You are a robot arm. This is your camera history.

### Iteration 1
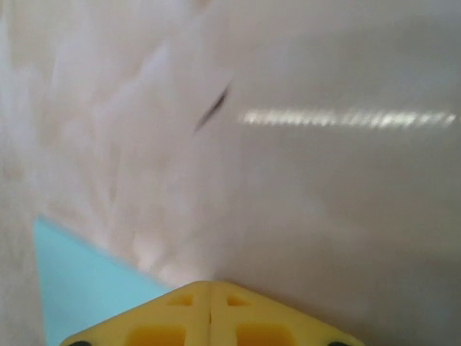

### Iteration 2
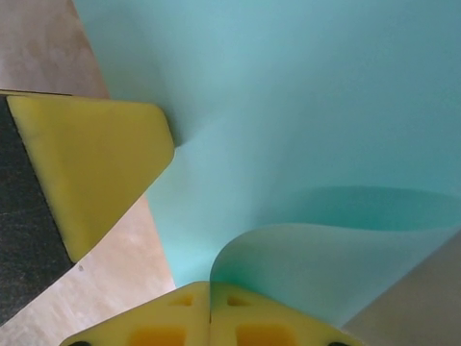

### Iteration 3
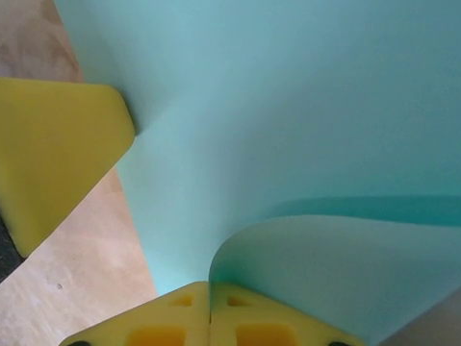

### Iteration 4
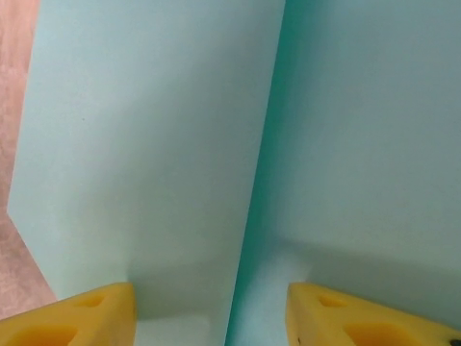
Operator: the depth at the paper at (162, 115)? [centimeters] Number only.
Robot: 9.2
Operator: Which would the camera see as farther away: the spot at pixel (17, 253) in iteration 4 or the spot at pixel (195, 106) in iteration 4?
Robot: spot at pixel (17, 253) in iteration 4
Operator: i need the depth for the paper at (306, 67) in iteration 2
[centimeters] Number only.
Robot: 7.2
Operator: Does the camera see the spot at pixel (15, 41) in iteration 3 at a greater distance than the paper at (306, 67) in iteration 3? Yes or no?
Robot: Yes.
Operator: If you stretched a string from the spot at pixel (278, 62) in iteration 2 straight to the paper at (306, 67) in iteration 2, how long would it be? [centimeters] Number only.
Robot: 0.6
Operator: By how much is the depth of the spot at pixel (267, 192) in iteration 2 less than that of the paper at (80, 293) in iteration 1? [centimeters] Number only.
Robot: 4.4
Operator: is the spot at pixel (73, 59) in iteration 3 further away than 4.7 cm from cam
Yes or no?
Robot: Yes.
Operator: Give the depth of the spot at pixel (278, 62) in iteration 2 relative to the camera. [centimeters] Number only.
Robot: 7.5
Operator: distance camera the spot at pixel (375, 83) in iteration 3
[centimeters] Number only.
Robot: 5.7
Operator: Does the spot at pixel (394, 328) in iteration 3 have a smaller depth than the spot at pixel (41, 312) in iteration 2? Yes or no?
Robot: Yes.
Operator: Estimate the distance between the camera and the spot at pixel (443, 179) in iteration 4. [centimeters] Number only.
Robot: 7.1
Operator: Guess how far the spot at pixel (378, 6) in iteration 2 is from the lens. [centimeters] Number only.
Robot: 6.1
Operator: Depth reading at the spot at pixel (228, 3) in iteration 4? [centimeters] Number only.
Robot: 8.7
